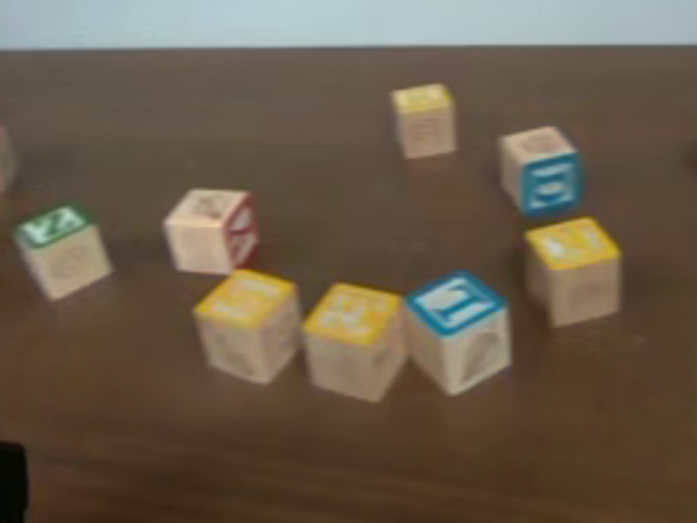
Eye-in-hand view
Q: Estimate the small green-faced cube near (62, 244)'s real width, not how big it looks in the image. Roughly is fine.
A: Close to 4 centimetres.
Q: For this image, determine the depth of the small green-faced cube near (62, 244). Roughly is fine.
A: I'd estimate 41 centimetres.
